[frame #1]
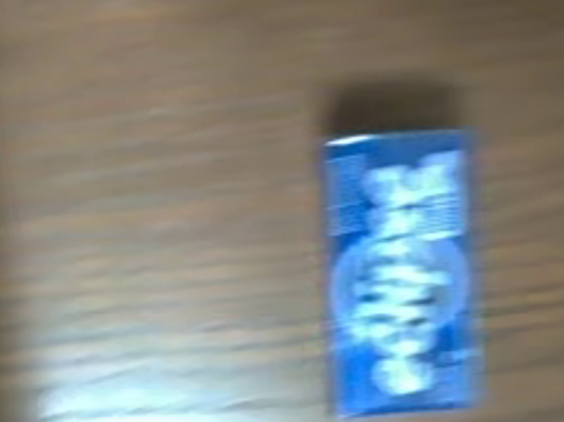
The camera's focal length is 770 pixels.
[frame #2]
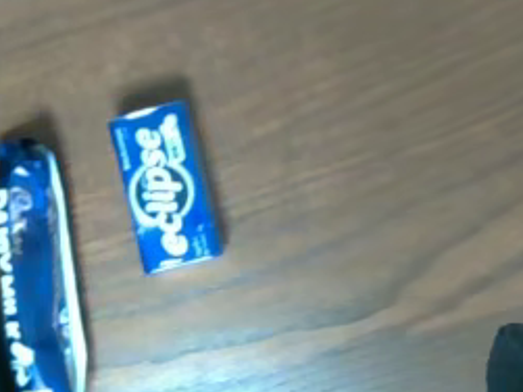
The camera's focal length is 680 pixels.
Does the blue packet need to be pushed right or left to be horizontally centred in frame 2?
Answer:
Right.
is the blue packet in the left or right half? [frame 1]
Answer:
Right.
